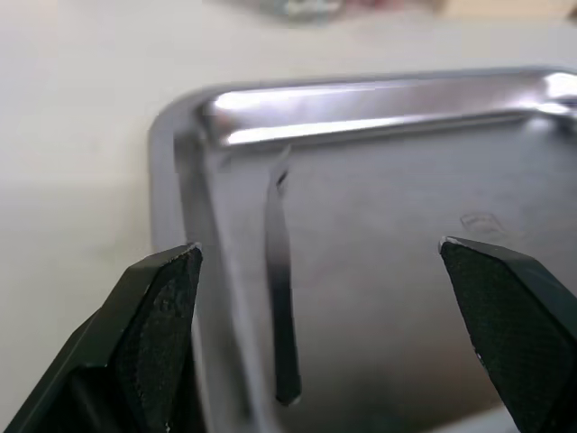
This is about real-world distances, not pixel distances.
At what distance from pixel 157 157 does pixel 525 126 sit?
0.798 feet

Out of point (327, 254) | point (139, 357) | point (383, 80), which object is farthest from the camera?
point (383, 80)

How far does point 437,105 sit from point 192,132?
155 millimetres

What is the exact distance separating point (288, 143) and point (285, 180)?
0.030 meters

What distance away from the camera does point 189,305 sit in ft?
0.296

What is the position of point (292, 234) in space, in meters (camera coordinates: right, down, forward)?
(0.000, 0.008, 0.151)

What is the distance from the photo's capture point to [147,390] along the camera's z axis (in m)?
0.066

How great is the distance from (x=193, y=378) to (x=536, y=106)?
284 millimetres

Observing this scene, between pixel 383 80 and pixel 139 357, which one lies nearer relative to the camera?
pixel 139 357

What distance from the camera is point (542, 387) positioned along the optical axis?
6.3 cm

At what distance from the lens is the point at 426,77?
0.215m

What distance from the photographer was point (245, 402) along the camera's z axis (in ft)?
0.336

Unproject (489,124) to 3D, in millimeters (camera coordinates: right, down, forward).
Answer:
(135, -63, 241)

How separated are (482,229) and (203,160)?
139mm

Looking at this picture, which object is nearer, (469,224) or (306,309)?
(306,309)

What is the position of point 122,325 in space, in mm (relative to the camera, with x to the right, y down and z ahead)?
(-29, 19, 61)

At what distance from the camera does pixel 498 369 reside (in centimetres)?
7.8

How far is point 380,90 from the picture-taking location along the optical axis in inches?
8.13

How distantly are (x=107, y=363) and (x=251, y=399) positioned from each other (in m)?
0.060

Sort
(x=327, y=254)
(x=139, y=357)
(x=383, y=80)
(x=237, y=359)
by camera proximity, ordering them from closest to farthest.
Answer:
1. (x=139, y=357)
2. (x=237, y=359)
3. (x=327, y=254)
4. (x=383, y=80)

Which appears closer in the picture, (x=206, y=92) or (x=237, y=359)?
(x=237, y=359)

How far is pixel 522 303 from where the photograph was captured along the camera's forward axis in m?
0.068

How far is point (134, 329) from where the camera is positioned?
6.2 cm
